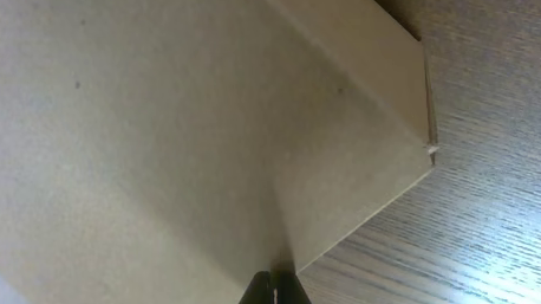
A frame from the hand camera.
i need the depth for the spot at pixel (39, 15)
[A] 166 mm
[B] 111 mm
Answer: B
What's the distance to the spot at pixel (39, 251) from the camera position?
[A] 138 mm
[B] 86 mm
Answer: A
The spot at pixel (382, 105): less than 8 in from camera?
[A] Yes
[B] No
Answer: A
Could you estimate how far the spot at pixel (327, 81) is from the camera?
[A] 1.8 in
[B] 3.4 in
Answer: B
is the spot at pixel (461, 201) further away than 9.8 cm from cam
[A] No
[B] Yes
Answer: B
